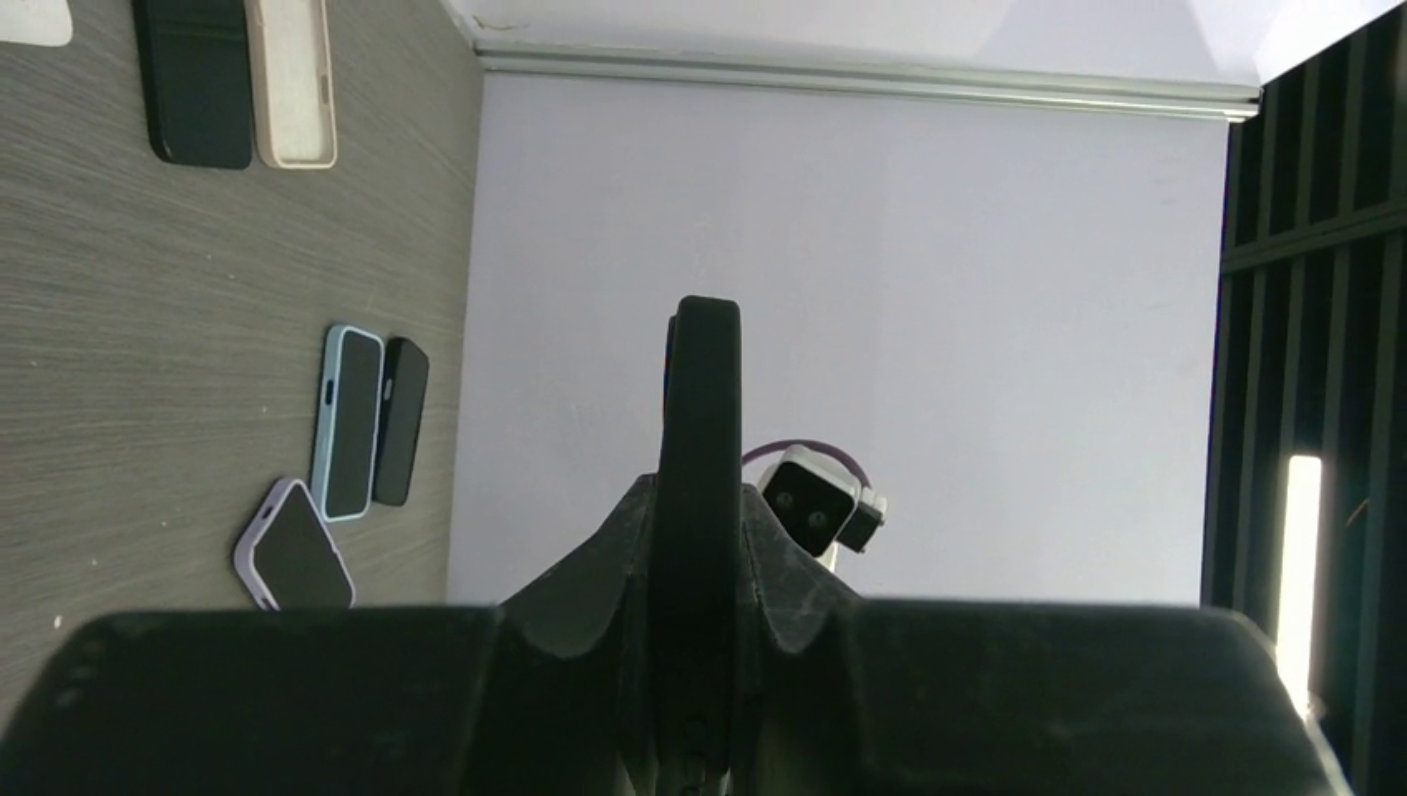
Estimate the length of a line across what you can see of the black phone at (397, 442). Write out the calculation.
True size ≈ 15.3 cm
Opposite edges: (391, 505), (409, 340)
Size in the image = √((409 - 391)² + (505 - 340)²) = 166 px
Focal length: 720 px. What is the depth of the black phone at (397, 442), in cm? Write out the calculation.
Depth = focal length · true size / size in the image = 720 · 15.3 / 166 = 66.4 cm
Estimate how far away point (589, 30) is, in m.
0.82
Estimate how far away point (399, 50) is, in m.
0.63
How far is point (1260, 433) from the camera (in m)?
2.33
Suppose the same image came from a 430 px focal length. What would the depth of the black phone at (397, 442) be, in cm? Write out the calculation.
Depth = focal length · true size / size in the image = 430 · 15.3 / 166 = 39.6 cm
